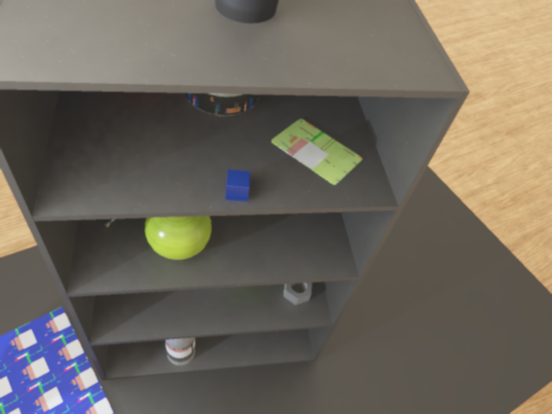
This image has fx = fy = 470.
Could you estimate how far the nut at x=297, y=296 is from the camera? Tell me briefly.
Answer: Estimated at 68.8cm.
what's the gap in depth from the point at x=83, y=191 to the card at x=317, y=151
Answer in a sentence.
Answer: The card at x=317, y=151 is 7.3cm farther back.
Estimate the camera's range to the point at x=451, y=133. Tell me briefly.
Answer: Close to 240.6cm.
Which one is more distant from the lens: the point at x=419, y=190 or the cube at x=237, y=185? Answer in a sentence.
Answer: I'd go with the point at x=419, y=190.
